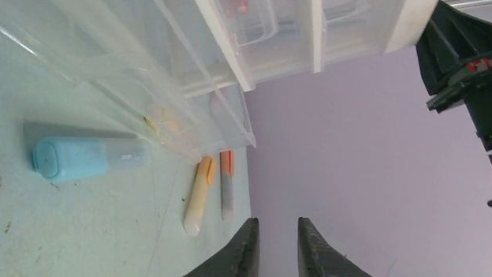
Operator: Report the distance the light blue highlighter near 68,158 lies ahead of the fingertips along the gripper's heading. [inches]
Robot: 2
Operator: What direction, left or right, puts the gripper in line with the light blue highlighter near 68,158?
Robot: left
